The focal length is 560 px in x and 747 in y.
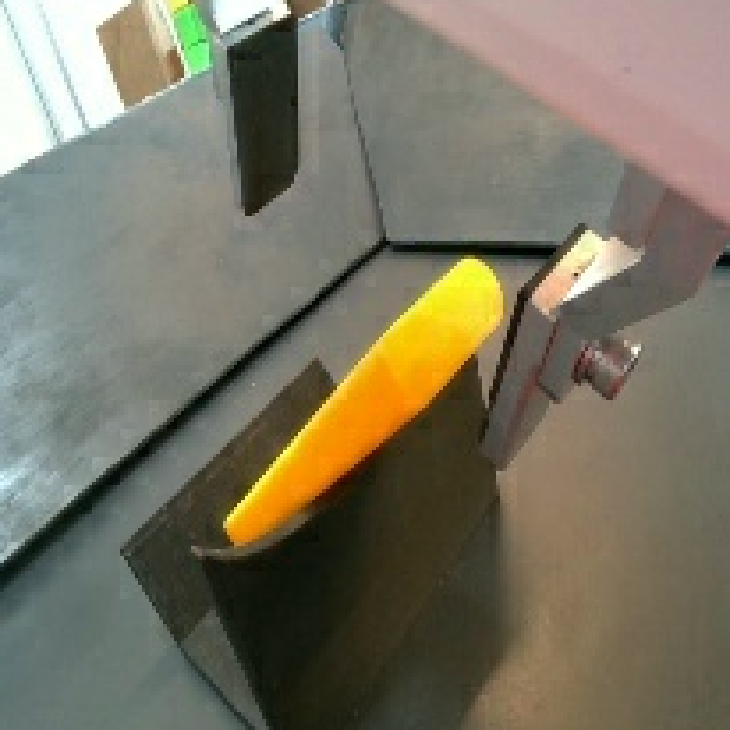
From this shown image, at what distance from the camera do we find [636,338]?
0.943 feet

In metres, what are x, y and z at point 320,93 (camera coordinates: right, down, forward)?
(-0.043, -0.197, 0.546)

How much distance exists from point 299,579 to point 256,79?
103mm

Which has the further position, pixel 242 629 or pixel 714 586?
pixel 714 586

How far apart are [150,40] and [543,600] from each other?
2460mm

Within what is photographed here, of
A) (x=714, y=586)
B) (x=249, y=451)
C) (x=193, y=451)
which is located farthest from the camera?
(x=193, y=451)

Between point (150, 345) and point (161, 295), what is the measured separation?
0.03 m

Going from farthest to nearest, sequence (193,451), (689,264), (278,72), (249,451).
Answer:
(193,451) → (249,451) → (278,72) → (689,264)

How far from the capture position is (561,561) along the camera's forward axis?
0.669 feet

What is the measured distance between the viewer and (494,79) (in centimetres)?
43.8

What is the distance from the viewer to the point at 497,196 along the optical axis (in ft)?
1.35

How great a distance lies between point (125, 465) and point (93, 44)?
326 mm

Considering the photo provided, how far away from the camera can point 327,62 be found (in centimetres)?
57.1

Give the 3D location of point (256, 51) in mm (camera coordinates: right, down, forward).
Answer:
(-27, -58, 138)

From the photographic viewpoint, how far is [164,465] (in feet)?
1.13

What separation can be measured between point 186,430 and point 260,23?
10.62 inches

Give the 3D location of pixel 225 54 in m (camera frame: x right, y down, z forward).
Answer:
(-0.034, -0.056, 0.134)

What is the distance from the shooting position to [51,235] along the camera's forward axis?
39.5cm

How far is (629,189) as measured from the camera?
0.09 metres

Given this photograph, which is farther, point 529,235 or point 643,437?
point 529,235

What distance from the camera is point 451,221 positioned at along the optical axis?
0.44 metres

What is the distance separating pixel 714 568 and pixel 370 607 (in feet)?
0.37
